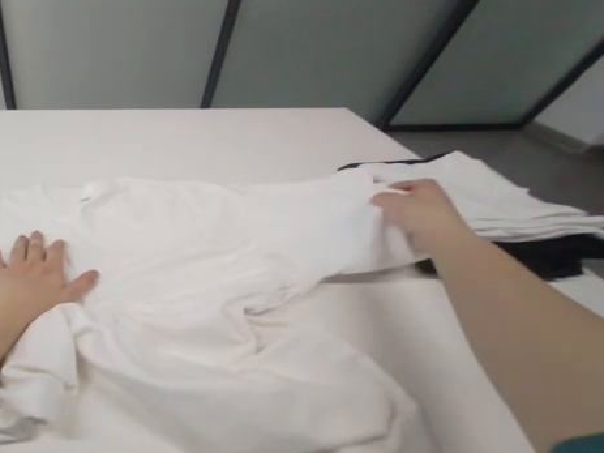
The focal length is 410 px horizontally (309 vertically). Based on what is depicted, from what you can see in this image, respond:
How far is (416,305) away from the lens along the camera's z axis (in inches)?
23.00

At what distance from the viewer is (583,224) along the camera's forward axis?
65.1 cm

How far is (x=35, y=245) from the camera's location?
421mm

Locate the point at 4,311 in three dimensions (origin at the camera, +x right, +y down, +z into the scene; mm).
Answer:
(-248, 109, 302)

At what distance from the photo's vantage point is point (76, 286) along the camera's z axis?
0.393 metres

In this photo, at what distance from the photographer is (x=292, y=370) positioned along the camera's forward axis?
40.9 cm

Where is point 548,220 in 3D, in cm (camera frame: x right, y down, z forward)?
(24.3, -1.2, 65.0)

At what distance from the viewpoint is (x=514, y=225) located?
622 mm

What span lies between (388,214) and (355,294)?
0.131 m

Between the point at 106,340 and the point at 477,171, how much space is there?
60.8cm

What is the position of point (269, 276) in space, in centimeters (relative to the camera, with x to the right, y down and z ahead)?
(-3.8, 7.9, 52.6)

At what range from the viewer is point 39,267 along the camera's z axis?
0.387 m

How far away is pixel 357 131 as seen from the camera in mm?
935

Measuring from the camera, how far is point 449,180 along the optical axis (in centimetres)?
70.2
